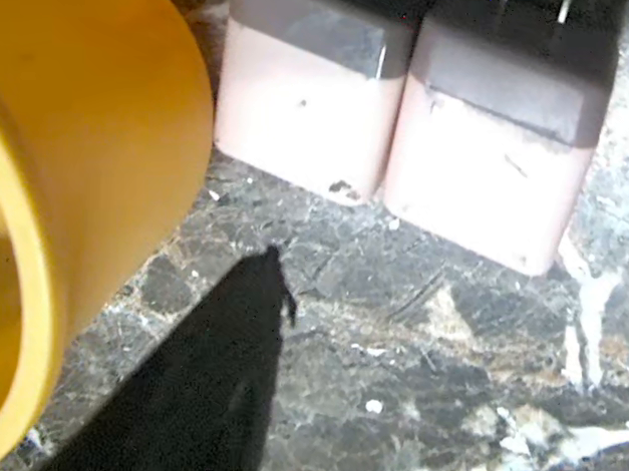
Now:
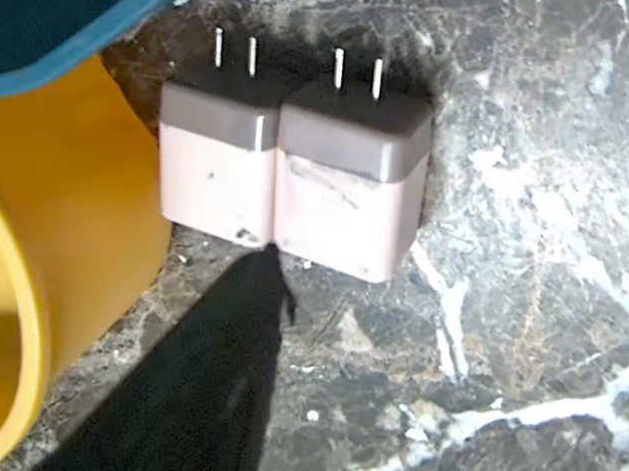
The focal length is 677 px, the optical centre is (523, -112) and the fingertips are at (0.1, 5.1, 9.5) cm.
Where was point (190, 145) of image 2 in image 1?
[272, 56]
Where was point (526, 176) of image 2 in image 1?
out of view
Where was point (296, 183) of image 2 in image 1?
[433, 130]
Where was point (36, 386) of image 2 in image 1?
[46, 358]
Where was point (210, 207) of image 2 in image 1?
[292, 145]
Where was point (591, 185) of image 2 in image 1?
out of view
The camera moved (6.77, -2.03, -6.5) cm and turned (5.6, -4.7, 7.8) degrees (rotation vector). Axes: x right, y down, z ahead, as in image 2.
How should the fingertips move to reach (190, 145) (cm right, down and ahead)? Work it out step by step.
Same point in image 1: (272, 56)
Lens distortion: small
With the camera's turn undone = (272, 56) rotated by (-5.6, 4.7, -7.8) degrees = (356, 152)
Disparity in x = 356 - 190 = 166 px
Pixels from centre = 356 - 523 = -167 px
Depth = (focal length * move right - pixels from centre * move ahead) / disparity = (677 * 6.77 - (-167) * (-6.5)) / 166 = (4583.29 - 1085.5) / 166 = 3497.79 / 166 = 21.1 cm
Right of the camera ≈ -10.4 cm
Down from the camera ≈ 7.4 cm
Offset = (right, down, depth) - fingertips = (-10.4, 7.4, 21.1) - (0.1, 5.1, 9.5) = (-10.5, 2.3, 11.6) cm
Would closing now pinch that exact spot? no
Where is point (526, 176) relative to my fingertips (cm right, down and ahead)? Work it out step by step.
Same point in image 1: out of view, so can't triangulate
Depth by eye ≈ 20.9 cm
Right of the camera ≈ 0.1 cm
Down from the camera ≈ 8.3 cm
Offset = (right, down, depth) - fingertips = (0.1, 8.3, 20.9) - (0.1, 5.1, 9.5) = (0.0, 3.2, 11.4) cm
Would closing now pinch that exact spot? no
